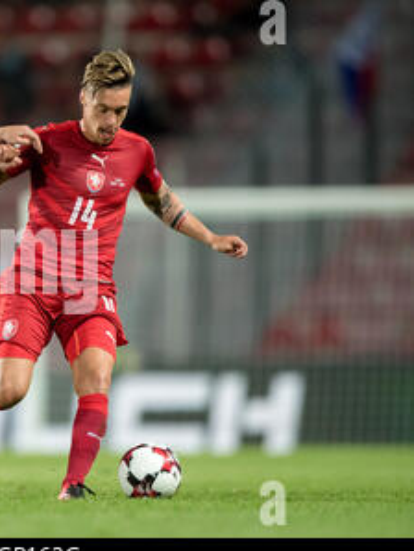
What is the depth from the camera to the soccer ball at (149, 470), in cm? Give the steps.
Edge pixels: (117, 471), (182, 471)
Physical span across the view ~ 33.7 cm
Apparent span = 182 - 117 = 65 px
Focal length ~ 2780 px
Depth = focal length * physical span / apparent span = 2780 * 33.7 / 65 = 1441.3 cm
